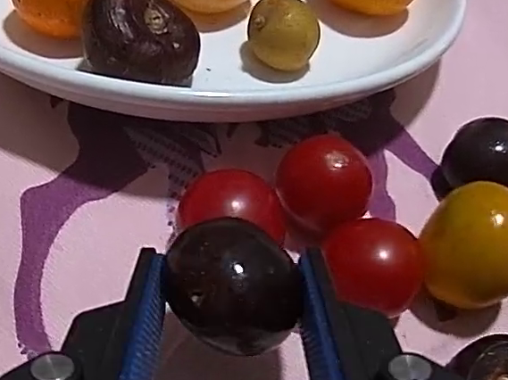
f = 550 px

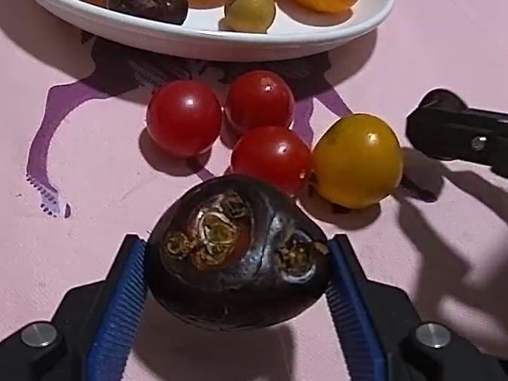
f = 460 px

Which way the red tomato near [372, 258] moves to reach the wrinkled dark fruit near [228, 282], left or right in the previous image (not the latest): left.
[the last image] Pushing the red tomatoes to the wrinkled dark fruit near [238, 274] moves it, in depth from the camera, closer
